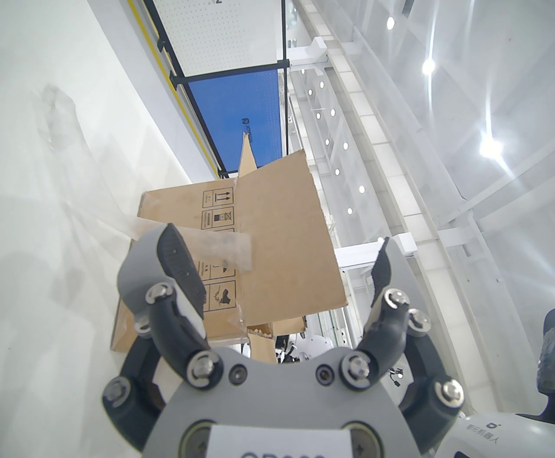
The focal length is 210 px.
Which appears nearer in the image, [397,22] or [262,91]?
[262,91]

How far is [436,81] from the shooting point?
154.53 inches

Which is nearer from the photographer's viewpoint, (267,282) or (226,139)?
(267,282)

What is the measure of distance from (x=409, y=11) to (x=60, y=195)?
647.8 centimetres

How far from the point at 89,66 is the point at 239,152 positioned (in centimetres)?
291.4

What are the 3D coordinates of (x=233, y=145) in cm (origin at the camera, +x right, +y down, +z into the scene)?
(-70.2, -116.3, 288.0)

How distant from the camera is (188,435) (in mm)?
49

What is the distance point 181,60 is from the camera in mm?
1852

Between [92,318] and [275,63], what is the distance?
98.18 inches

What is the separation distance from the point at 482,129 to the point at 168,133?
15.749ft

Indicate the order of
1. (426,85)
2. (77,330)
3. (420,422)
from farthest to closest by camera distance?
1. (426,85)
2. (77,330)
3. (420,422)

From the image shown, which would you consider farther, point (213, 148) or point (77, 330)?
point (213, 148)

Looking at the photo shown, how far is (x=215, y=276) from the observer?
10.39 inches

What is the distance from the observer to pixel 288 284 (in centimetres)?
22.1

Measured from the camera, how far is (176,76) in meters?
1.965

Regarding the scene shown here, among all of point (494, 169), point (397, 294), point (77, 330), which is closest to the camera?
point (397, 294)

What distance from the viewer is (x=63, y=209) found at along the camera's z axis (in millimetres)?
200

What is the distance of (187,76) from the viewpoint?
1988 millimetres

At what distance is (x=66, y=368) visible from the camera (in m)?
0.174

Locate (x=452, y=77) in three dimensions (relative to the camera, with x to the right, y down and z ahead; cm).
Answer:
(312.0, -281.8, 355.2)

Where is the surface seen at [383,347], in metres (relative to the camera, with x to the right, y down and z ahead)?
(0.032, 0.038, 0.065)

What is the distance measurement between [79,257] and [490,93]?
5.037 meters

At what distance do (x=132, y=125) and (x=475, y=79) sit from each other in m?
5.055
